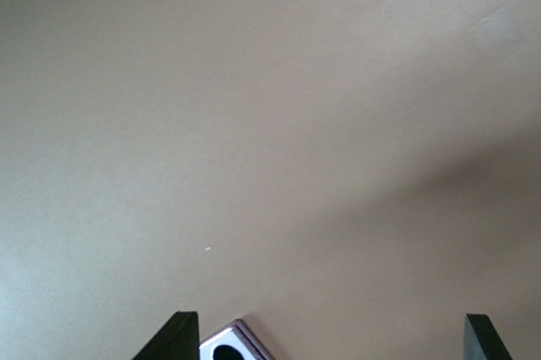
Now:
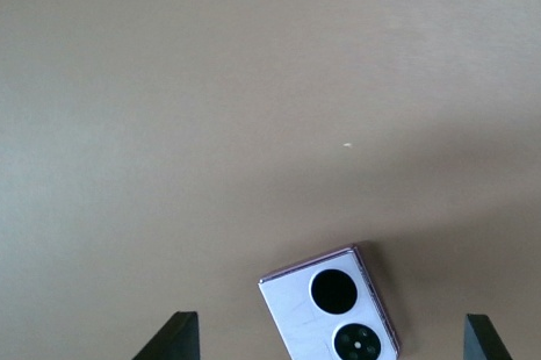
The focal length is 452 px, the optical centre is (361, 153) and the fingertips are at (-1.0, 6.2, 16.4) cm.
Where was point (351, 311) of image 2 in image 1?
out of view
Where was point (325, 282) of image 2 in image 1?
[221, 355]
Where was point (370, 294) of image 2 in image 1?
[255, 357]
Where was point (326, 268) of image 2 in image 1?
[219, 344]
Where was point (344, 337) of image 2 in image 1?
out of view
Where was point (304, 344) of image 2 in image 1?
out of view
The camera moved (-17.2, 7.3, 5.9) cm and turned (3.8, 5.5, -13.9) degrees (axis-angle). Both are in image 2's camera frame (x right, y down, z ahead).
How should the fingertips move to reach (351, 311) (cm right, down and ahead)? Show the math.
Same point in image 1: out of view, so can't triangulate
Depth by eye ≈ 29.8 cm
Right of the camera = (x - centre x) * depth / focal length = (351 - 361) * 29.8 / 452 = -0.7 cm
Down from the camera = (y - centre y) * depth / focal length = (311 - 153) * 29.8 / 452 = 10.4 cm
From the fingertips = (right, down, depth) - fingertips = (-0.7, 10.4, 29.8) - (-1.0, 6.2, 16.4) = (0.3, 4.2, 13.4) cm
Between the fingers? no
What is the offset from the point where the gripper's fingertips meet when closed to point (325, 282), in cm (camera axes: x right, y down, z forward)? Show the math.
Same point in image 1: (221, 355)
Lens distortion: small
Without the rotation = (221, 355) rotated by (-3.8, -5.5, 13.9) degrees = (115, 353)
Shift in x = 115 - 325 = -210 px
Pixels from centre = 115 - 361 = -246 px
Depth = (focal length * move right - pixels from centre * move ahead) / shift = (452 * (-17.2) - (-246) * 5.9) / (-210) = (-7774.4 - (-1451.4)) / (-210) = -6323 / (-210) = 30.1 cm
Right of the camera = (x - centre x) * depth / focal length = (325 - 361) * 30.1 / 452 = -2.4 cm
Down from the camera = (y - centre y) * depth / focal length = (282 - 153) * 30.1 / 452 = 8.6 cm
From the fingertips = (right, down, depth) - fingertips = (-2.4, 8.6, 30.1) - (-1.0, 6.2, 16.4) = (-1.4, 2.4, 13.7) cm
Between the fingers? no
